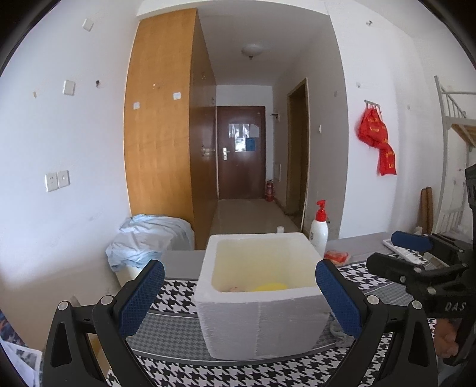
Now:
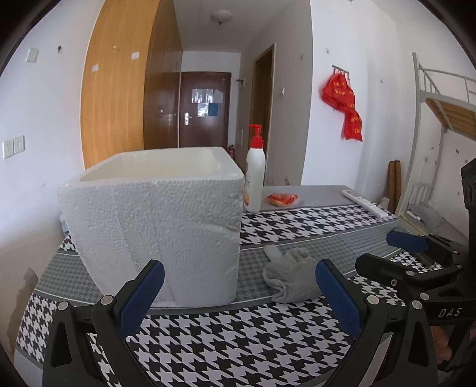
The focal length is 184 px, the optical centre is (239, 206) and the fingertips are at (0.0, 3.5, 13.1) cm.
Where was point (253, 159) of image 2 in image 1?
[319, 232]
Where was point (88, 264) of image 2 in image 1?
[212, 339]
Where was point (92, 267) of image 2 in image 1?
[215, 341]
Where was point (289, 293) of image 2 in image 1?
[348, 340]
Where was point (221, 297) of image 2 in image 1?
[305, 348]
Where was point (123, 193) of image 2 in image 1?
[269, 306]
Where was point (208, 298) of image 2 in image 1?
[297, 349]
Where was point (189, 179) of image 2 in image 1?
[316, 294]
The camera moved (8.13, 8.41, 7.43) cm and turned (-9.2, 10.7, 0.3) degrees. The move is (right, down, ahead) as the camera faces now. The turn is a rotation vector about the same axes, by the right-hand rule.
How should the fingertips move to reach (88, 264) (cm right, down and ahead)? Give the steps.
In image 1: (212, 339)
Lens distortion: too large to triangulate
Depth by eye ~ 13.3 cm
Right of the camera ~ -15.4 cm
Down from the camera ~ 5.9 cm
Offset = (right, down, depth) - fingertips = (-15.4, 5.9, 13.3) - (0.0, 3.5, 13.1) = (-15.4, 2.4, 0.2) cm
Would closing now pinch that exact spot? no
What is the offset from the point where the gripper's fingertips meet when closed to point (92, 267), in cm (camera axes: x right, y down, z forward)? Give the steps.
In image 1: (215, 341)
Lens distortion: too large to triangulate
Depth by eye ~ 13.5 cm
Right of the camera ~ -15.1 cm
Down from the camera ~ 6.2 cm
Offset = (right, down, depth) - fingertips = (-15.1, 6.2, 13.5) - (0.0, 3.5, 13.1) = (-15.1, 2.7, 0.4) cm
Would closing now pinch that exact spot? no
